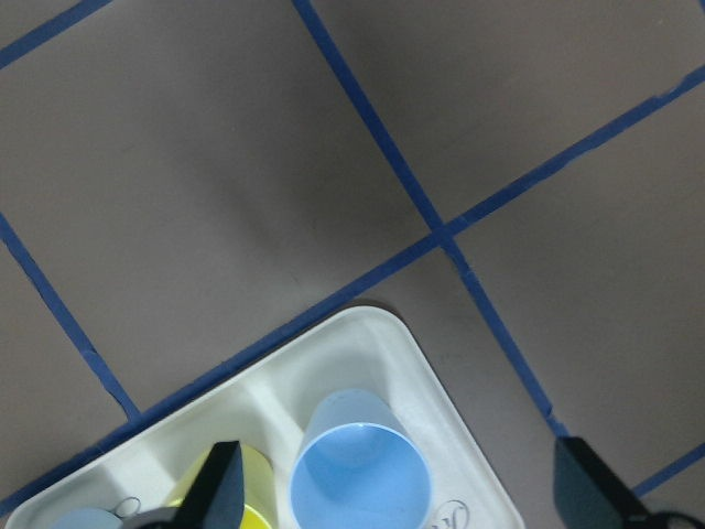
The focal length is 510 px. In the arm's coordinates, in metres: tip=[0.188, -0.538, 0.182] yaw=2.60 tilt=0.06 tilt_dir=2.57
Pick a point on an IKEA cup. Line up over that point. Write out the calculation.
IKEA cup: at (360, 474)
Going straight down, the gripper lands at: (358, 325)
Gap right in the picture: about 0.000 m
Gap up in the picture: about -0.092 m
Picture right, in the arm's axes = (cos(yaw), sin(yaw)) = (cos(2.60), sin(2.60)) = (-0.857, 0.516)
Picture up, in the arm's axes = (-sin(yaw), cos(yaw)) = (-0.516, -0.857)
Move = gap right * picture right + gap up * picture up = 0.000 * (-0.857, 0.516) + (-0.092) * (-0.516, -0.857) = (0.047, 0.079) m
Goal = tip + move = (0.188, -0.538) + (0.047, 0.079) = (0.235, -0.459) m
Distance to move = sqrt(0.047^2 + 0.079^2) = 0.092 m
Lined up before the move (within 0.02 m)? 0.092 >= 0.02, so no
